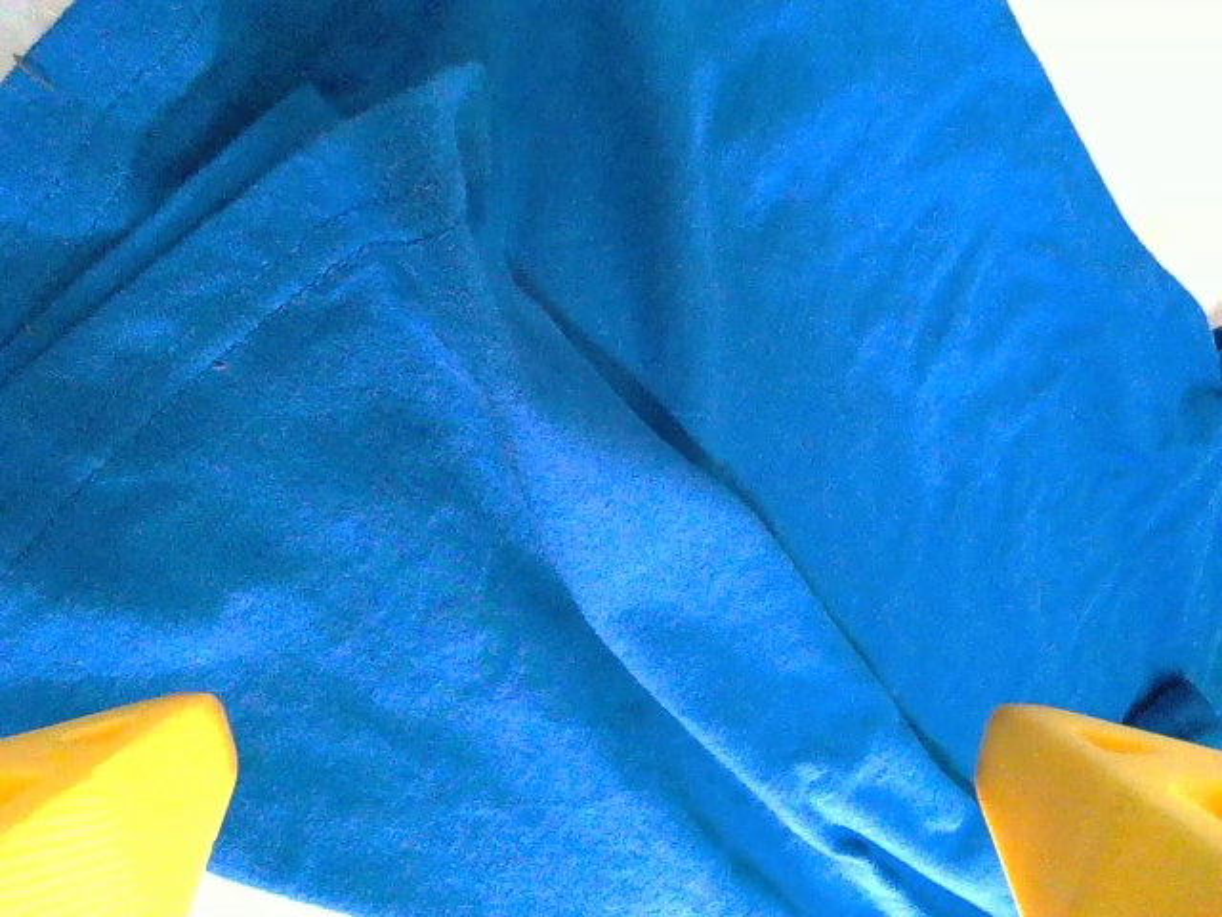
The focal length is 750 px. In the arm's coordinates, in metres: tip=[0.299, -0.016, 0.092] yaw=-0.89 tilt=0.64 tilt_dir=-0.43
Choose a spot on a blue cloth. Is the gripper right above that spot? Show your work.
Blue cloth: pixel (613, 419)
Where the gripper would land: (404, 574)
Offset right in the image ≈ 0.046 m
Offset up in the image ≈ 0.030 m
Image right, in the arm's axes = (cos(yaw), sin(yaw)) = (cos(-0.89), sin(-0.89)) = (0.629, -0.777)
Image up, in the arm's axes = (-sin(yaw), cos(yaw)) = (0.777, 0.629)
Move = offset right * image right + offset up * image up = 0.046 * (0.629, -0.777) + 0.030 * (0.777, 0.629) = (0.052, -0.017) m
New position = tip + move = (0.299, -0.016) + (0.052, -0.017) = (0.351, -0.033) m
Distance to move = sqrt(0.052^2 + (-0.017)^2) = 0.055 m
Lined up (within 0.02 m)? 0.055 >= 0.02, so no
